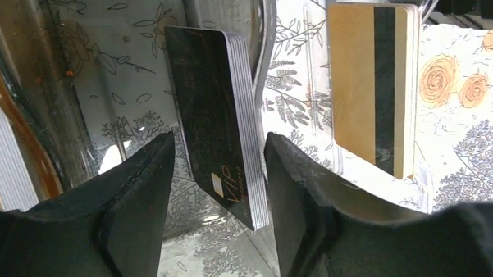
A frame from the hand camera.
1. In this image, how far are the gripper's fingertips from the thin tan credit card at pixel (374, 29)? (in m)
Roughly 0.085 metres
